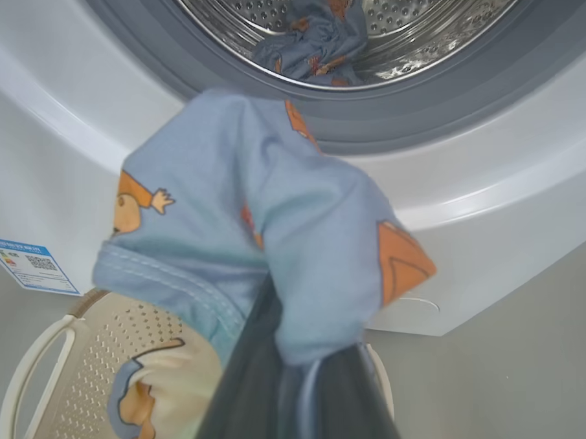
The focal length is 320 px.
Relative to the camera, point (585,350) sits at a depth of 0.534 m.
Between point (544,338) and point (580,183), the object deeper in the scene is point (544,338).
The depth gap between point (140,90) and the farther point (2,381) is 0.149 m.
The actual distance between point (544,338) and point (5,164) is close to 0.760 m.
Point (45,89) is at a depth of 0.196 m.
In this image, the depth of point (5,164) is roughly 0.225 m.
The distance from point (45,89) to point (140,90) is 0.058 m.
